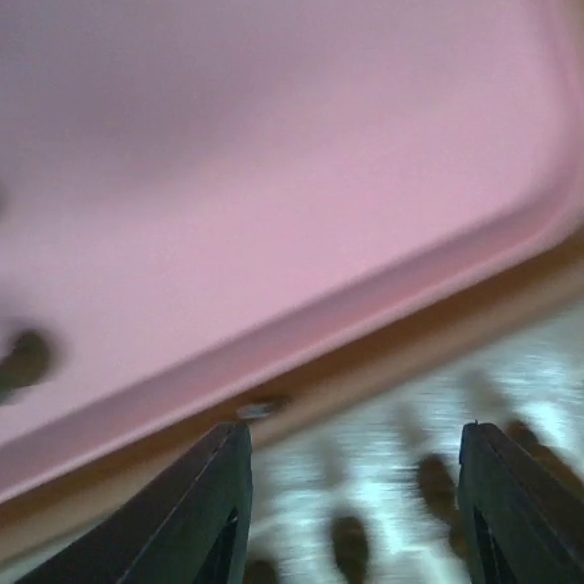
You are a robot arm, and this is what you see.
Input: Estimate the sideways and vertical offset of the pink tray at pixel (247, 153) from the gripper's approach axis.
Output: 3.3 centimeters left and 3.7 centimeters up.
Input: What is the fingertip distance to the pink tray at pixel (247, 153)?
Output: About 9.6 centimeters.
